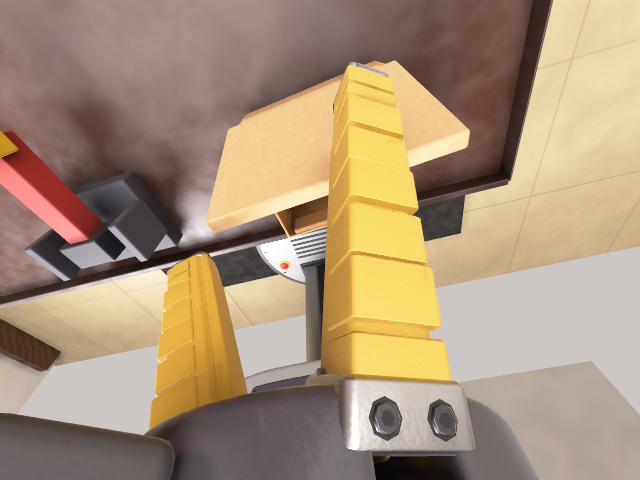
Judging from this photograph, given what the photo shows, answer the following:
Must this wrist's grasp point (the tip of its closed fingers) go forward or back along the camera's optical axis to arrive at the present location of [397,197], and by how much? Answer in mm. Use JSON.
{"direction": "back", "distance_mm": 84}

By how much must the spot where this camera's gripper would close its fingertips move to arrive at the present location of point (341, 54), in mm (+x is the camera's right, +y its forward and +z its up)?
(25, 98, 171)

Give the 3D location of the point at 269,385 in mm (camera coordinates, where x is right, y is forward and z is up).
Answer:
(-83, 416, -238)

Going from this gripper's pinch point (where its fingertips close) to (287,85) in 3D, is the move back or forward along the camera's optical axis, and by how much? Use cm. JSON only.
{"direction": "forward", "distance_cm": 11.1}

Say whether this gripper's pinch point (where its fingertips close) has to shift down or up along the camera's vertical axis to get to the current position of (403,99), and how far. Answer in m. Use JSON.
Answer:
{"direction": "up", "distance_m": 0.078}

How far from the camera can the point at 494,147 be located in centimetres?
30.4

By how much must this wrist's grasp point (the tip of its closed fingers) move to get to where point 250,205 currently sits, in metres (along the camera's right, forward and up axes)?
(-0.032, -0.007, 0.014)

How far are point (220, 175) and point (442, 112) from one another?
133 mm

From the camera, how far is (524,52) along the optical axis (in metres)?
0.25

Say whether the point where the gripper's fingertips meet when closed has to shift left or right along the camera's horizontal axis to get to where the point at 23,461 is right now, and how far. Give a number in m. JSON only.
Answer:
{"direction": "left", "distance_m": 0.024}

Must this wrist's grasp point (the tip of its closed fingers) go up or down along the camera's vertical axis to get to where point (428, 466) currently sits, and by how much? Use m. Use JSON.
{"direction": "down", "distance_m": 0.039}

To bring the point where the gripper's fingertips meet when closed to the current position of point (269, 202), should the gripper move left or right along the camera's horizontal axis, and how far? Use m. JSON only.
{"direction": "left", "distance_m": 0.022}

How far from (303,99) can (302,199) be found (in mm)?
107

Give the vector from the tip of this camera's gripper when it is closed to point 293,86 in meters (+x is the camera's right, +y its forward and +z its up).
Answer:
(-0.022, 0.112, 0.149)

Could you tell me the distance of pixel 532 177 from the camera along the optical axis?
1.14 metres

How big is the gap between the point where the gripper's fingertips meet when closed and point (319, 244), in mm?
830

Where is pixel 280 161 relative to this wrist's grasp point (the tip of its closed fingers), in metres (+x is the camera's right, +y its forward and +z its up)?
(-0.019, 0.010, 0.042)

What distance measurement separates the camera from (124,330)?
5.535ft

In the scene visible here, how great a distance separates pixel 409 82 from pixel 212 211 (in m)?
0.14

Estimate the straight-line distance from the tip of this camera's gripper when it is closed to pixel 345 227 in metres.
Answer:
0.09
